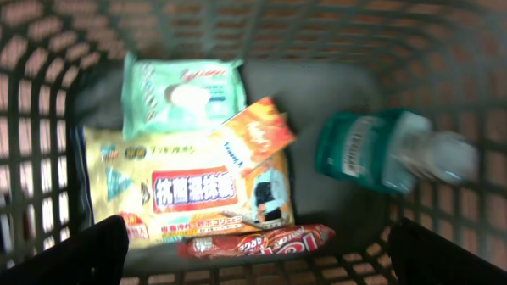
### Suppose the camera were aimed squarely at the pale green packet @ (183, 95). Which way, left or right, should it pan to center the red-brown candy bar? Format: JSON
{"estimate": "right"}

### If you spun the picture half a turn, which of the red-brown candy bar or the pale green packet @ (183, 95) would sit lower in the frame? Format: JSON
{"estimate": "the pale green packet"}

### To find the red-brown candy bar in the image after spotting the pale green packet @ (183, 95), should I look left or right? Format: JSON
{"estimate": "right"}

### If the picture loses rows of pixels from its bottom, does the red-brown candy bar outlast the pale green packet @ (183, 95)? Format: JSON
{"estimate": "no"}

